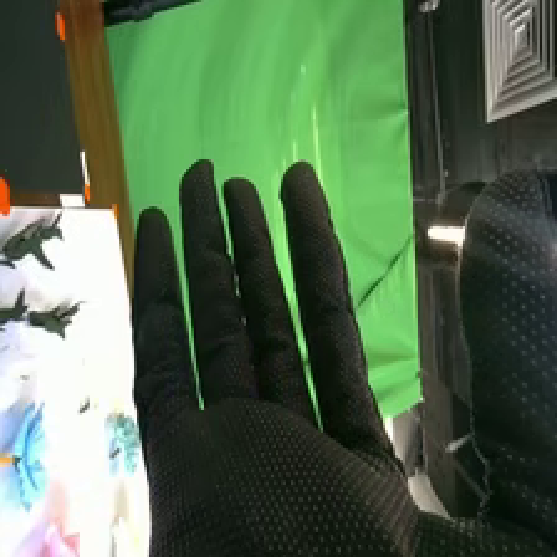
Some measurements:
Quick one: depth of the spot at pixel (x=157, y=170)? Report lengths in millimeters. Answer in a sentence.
The z-distance from the camera to the spot at pixel (x=157, y=170) is 1217mm.
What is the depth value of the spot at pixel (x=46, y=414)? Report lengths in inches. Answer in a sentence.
From where the picture was taken, the spot at pixel (x=46, y=414) is about 9.8in away.
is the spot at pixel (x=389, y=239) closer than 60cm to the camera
No.
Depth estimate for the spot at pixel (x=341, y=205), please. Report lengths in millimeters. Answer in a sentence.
The spot at pixel (x=341, y=205) is at a depth of 1354mm.
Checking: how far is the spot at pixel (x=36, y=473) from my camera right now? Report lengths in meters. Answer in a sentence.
Relative to the camera, the spot at pixel (x=36, y=473) sits at a depth of 0.220m.
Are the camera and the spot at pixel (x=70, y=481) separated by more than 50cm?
No.
